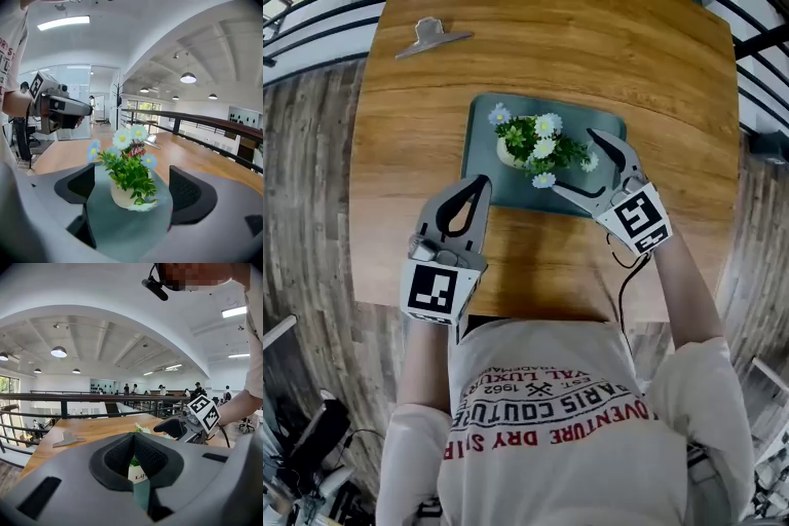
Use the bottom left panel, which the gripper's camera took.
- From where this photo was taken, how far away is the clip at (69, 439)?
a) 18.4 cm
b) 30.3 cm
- b
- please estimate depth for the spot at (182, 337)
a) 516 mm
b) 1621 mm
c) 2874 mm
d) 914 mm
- b
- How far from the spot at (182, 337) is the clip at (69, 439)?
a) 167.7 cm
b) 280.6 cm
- b
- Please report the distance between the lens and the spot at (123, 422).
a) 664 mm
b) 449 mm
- a
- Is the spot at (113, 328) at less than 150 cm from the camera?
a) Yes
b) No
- b
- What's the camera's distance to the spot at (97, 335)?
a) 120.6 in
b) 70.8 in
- a
